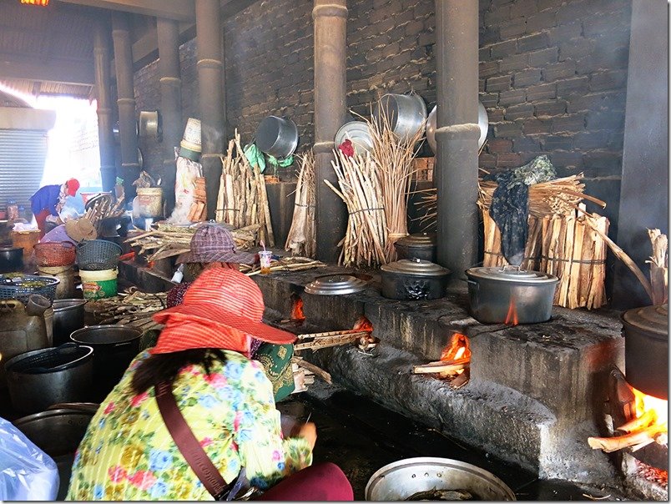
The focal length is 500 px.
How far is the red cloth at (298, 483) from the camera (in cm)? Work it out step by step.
Opposite edges: (253, 499), (354, 498)
Actual size ≈ 36.8 cm
Size in the image = √((354 − 253)² + (499 − 498)²) = 101 px
Depth = focal length × actual size / size in the image = 500 × 36.8 / 101 = 182.2 cm
